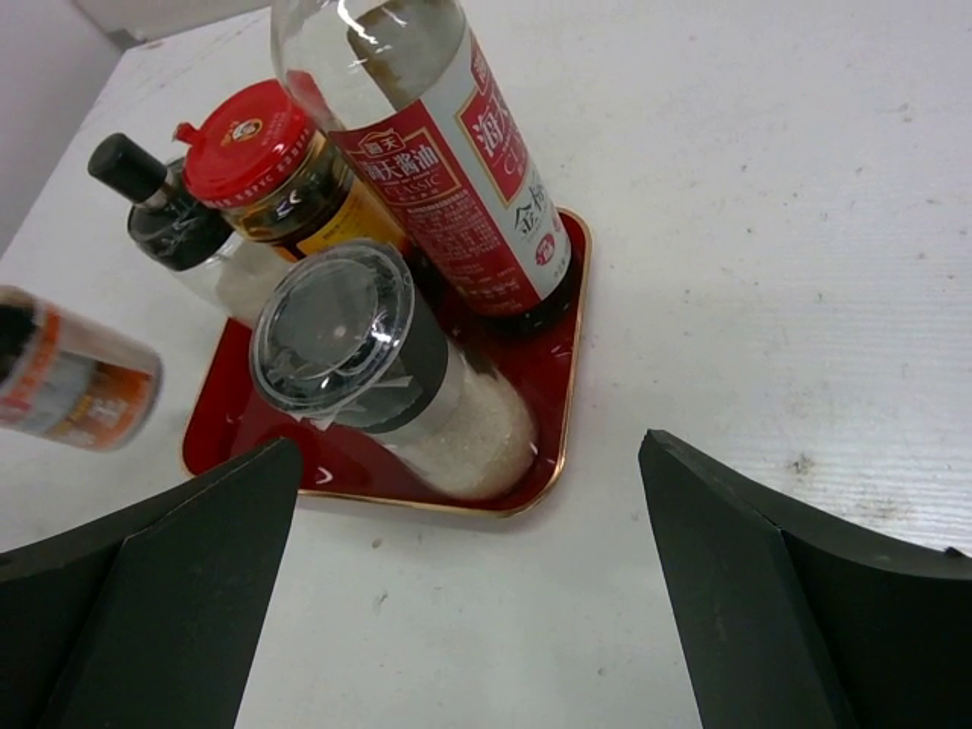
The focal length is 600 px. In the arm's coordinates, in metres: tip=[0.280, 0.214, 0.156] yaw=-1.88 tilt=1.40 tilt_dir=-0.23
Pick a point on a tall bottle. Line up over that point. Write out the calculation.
Tall bottle: at (392, 76)
Spot straight below the gripper: (601, 554)
Gap right in the image ≈ -0.012 m
Gap up in the image ≈ 0.111 m
Image right, in the arm's axes = (cos(yaw), sin(yaw)) = (cos(-1.88), sin(-1.88)) = (-0.304, -0.953)
Image up, in the arm's axes = (-sin(yaw), cos(yaw)) = (0.953, -0.304)
Move = gap right · image right + gap up · image up = -0.012 · (-0.304, -0.953) + 0.111 · (0.953, -0.304) = (0.109, -0.022) m
New position = tip + move = (0.280, 0.214) + (0.109, -0.022) = (0.389, 0.192) m
Distance to move = √(0.109² + (-0.022)²) = 0.111 m
Lined up before moving (within 0.02 m)? 0.111 ≥ 0.02, so no
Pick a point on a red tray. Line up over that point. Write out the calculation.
Red tray: at (345, 467)
Spot straight below the gripper: (601, 554)
Gap right in the image ≈ -0.135 m
Gap up in the image ≈ 0.057 m
Image right, in the arm's axes = (cos(yaw), sin(yaw)) = (cos(-1.88), sin(-1.88)) = (-0.304, -0.953)
Image up, in the arm's axes = (-sin(yaw), cos(yaw)) = (0.953, -0.304)
Move = gap right · image right + gap up · image up = -0.135 · (-0.304, -0.953) + 0.057 · (0.953, -0.304) = (0.095, 0.111) m
New position = tip + move = (0.280, 0.214) + (0.095, 0.111) = (0.375, 0.325) m
Distance to move = √(0.095² + 0.111²) = 0.146 m
Lined up before moving (within 0.02 m)? 0.146 ≥ 0.02, so no
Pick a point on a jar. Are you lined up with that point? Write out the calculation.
Jar: at (350, 348)
Spot straight below the gripper: (601, 554)
Gap right in the image ≈ -0.041 m
Gap up in the image ≈ 0.038 m
Image right, in the arm's axes = (cos(yaw), sin(yaw)) = (cos(-1.88), sin(-1.88)) = (-0.304, -0.953)
Image up, in the arm's axes = (-sin(yaw), cos(yaw)) = (0.953, -0.304)
Move = gap right · image right + gap up · image up = -0.041 · (-0.304, -0.953) + 0.038 · (0.953, -0.304) = (0.049, 0.028) m
New position = tip + move = (0.280, 0.214) + (0.049, 0.028) = (0.329, 0.242) m
Distance to move = √(0.049² + 0.028²) = 0.056 m
Lined up (within 0.02 m)? 0.056 ≥ 0.02, so no
